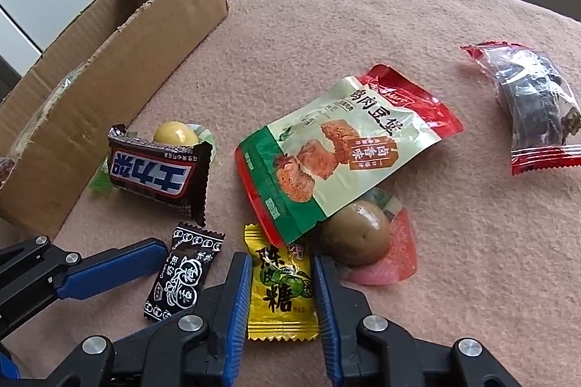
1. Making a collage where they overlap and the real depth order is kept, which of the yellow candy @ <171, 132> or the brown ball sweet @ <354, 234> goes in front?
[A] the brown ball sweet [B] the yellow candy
[A] the brown ball sweet
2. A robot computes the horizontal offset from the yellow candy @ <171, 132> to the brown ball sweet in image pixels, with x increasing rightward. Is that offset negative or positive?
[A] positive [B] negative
[A] positive
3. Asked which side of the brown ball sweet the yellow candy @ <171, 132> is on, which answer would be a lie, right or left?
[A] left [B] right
[B] right
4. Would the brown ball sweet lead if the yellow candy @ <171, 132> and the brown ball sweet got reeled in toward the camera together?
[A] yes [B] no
[A] yes
